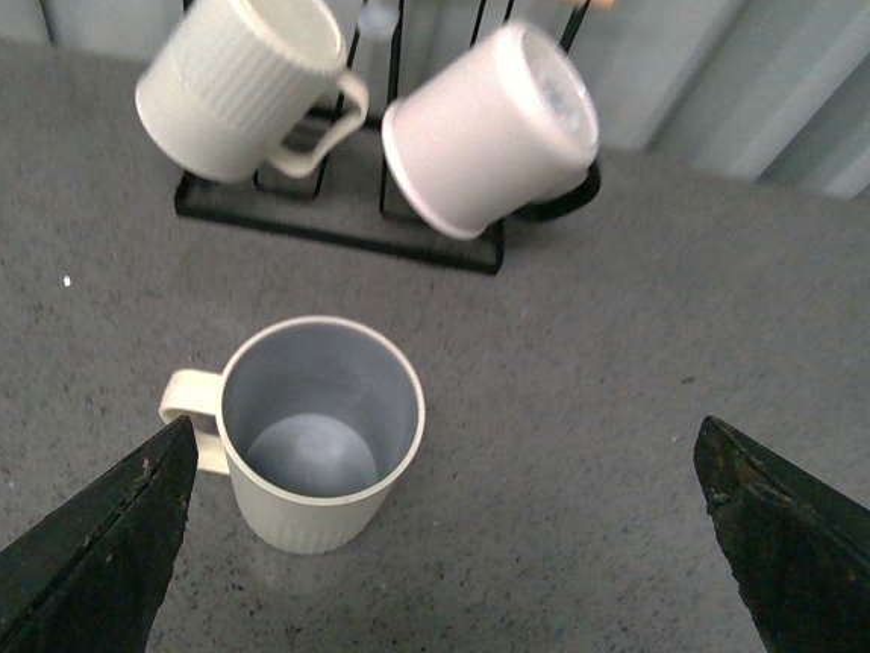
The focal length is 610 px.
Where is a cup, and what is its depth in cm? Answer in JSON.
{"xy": [255, 50], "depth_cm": 28.3}
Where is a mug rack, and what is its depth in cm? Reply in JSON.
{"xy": [305, 209], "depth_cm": 42.4}
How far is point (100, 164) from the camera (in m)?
0.422
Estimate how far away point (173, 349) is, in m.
0.346
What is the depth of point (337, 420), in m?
0.337
